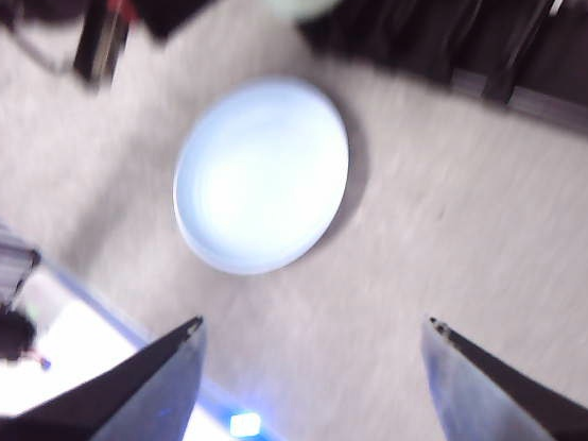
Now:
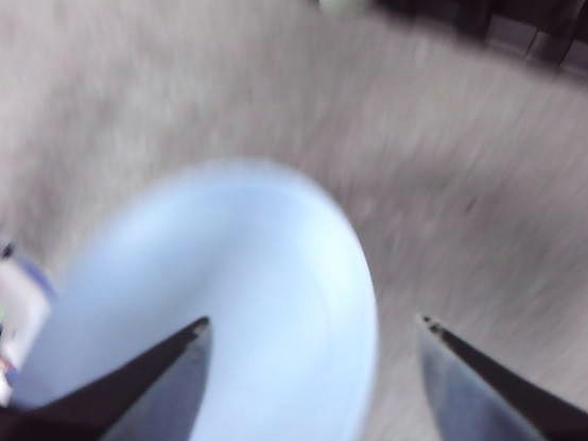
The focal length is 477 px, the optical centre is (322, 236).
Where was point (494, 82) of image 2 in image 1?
[458, 117]
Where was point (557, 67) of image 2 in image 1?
[506, 106]
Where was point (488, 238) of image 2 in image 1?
[455, 239]
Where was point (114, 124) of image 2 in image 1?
[146, 153]
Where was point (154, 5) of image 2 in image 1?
[184, 57]
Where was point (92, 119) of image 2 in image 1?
[127, 149]
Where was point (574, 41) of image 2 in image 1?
[516, 87]
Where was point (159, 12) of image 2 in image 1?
[189, 62]
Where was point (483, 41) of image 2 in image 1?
[449, 87]
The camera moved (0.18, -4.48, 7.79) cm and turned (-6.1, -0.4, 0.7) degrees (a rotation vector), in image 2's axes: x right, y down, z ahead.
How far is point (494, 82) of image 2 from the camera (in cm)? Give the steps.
Match in image 1: (458, 117)
Lens distortion: small
Corrected for the turn = (458, 117) rotated by (6.1, 0.4, -0.7) degrees = (464, 59)
Shift in x = 464 - 494 = -30 px
Pixels from centre = 464 - 322 = 142 px
Depth = (focal length × move right - pixels from centre × move ahead) / shift = (477 × 0.18 - 142 × 7.79) / (-30) = (85.86 - 1106.18) / (-30) = -1020.32 / (-30) = 34.0 cm
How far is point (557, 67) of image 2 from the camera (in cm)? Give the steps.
Match in image 1: (506, 106)
Lens distortion: small
Corrected for the turn = (506, 106) rotated by (6.1, 0.4, -0.7) degrees = (515, 47)
Shift in x = 515 - 557 = -42 px
Pixels from centre = 515 - 322 = 193 px
Depth = (focal length × move right - pixels from centre × move ahead) / shift = (477 × 0.18 - 193 × 7.79) / (-42) = (85.86 - 1503.47) / (-42) = -1417.61 / (-42) = 33.8 cm
